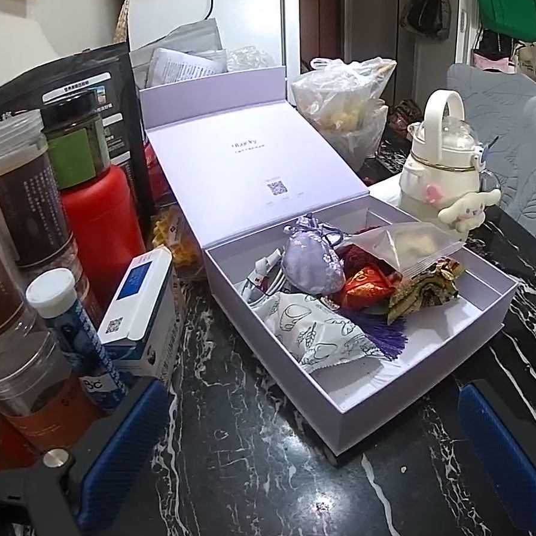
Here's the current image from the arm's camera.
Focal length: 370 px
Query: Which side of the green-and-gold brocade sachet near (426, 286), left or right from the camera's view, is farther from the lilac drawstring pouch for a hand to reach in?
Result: Right.
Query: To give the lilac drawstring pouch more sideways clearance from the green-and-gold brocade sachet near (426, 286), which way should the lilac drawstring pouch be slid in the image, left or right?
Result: Left.
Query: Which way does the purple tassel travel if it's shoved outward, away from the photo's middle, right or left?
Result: Right.
